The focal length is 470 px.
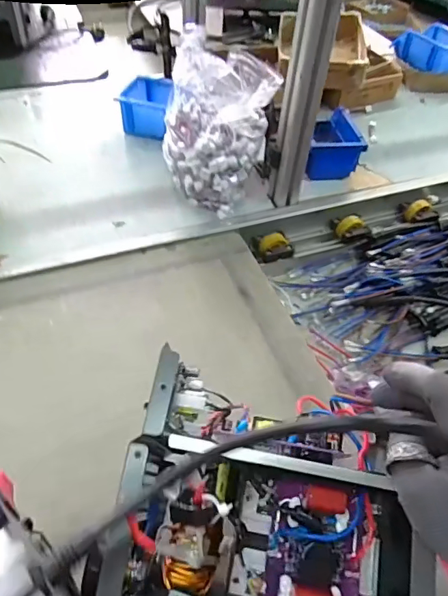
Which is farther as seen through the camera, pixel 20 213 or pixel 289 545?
pixel 20 213

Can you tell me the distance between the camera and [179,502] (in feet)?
0.986

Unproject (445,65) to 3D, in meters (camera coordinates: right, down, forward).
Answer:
(0.504, -0.531, 1.072)

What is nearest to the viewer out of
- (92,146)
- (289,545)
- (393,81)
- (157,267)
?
(289,545)

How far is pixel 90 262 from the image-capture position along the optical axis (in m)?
0.680

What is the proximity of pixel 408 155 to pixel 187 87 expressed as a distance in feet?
2.219

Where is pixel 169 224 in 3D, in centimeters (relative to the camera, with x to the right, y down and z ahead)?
(-8.6, -11.6, 73.5)

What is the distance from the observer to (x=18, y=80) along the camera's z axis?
1.021 metres

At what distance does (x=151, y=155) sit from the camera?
863mm

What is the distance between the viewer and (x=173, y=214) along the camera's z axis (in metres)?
0.760

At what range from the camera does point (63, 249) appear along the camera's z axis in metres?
0.682

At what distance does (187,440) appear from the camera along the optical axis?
329 millimetres

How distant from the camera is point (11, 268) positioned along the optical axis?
65.7 centimetres

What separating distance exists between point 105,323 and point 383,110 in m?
0.837

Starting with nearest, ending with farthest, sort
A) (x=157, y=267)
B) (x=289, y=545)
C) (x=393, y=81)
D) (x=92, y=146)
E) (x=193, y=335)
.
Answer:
1. (x=289, y=545)
2. (x=193, y=335)
3. (x=157, y=267)
4. (x=92, y=146)
5. (x=393, y=81)

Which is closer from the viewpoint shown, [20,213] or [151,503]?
[151,503]

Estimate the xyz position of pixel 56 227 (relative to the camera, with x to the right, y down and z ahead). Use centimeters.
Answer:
(-25.0, -10.5, 70.3)

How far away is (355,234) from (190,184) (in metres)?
0.290

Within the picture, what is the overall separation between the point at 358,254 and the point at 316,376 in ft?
0.996

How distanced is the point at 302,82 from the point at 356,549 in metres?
0.547

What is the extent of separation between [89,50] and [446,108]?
0.846 meters

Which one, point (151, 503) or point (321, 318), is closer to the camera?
point (151, 503)

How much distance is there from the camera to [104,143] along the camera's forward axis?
0.870 metres
